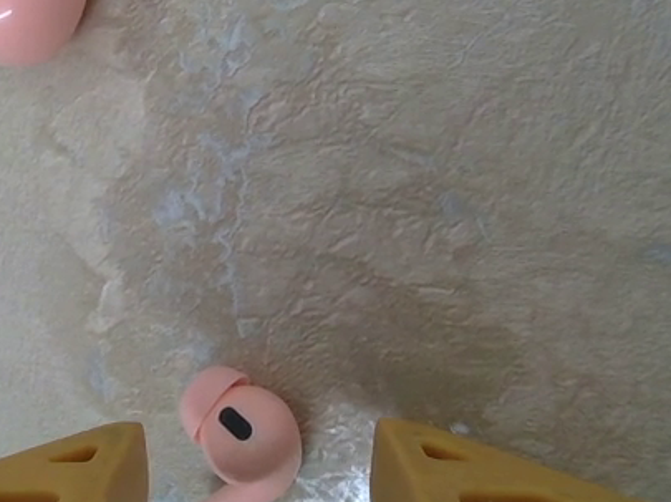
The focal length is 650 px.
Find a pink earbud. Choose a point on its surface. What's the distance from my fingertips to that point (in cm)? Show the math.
Where the fingertips would meet: pixel (261, 450), depth ≈ 9.4 cm
Pink earbud: pixel (244, 426), depth ≈ 10.0 cm
Forward = object depth - fingertip depth = 10.0 - 9.4 = 0.6 cm
Right of the fingertips ≈ -0.2 cm
Down from the fingertips ≈ -0.2 cm
Straight-line distance = sqrt(forward^2 + right^2 + down^2) = sqrt(0.6^2 + (-0.2)^2 + (-0.2)^2) = 0.7 cm
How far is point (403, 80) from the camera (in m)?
0.093
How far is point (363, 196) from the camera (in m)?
0.099
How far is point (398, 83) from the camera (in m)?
0.094
